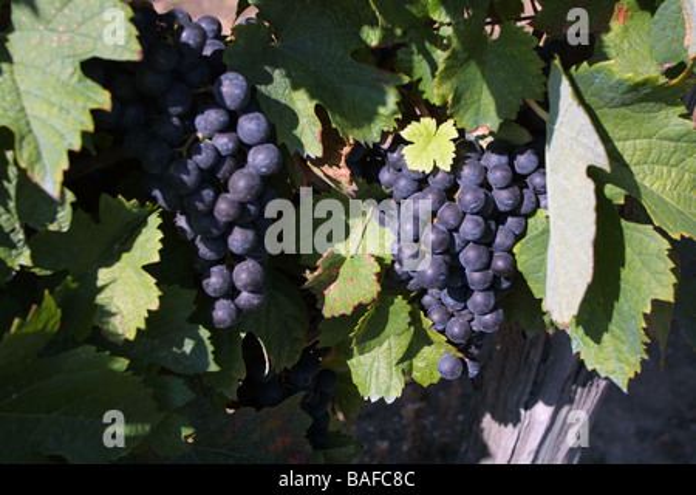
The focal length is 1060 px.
- width of the yellowing leaf at (430, 144): 3.3 cm
- longest extent of the bunch of purple grapes at (464, 237): 13.2 cm
- the grapevine leaf at (568, 198) measured length: 13.7 cm
- the bunch of purple grapes at (464, 237) depth from viewpoint: 60.4 cm
- the grapevine leaf at (568, 198) z-depth: 56.3 cm
